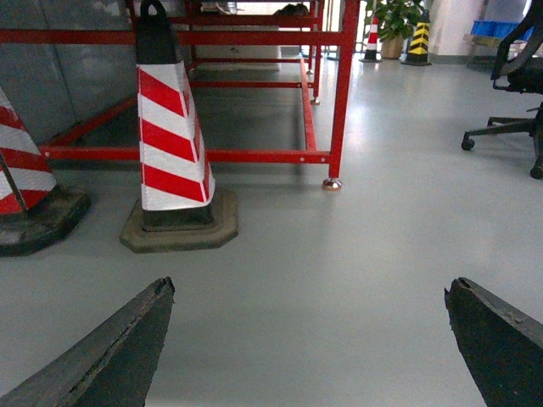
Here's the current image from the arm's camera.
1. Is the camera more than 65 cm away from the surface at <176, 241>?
Yes
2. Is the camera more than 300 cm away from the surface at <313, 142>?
No
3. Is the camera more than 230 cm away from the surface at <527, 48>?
No
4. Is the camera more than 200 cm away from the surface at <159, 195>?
No
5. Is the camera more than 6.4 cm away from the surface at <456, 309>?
Yes
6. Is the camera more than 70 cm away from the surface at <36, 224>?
Yes
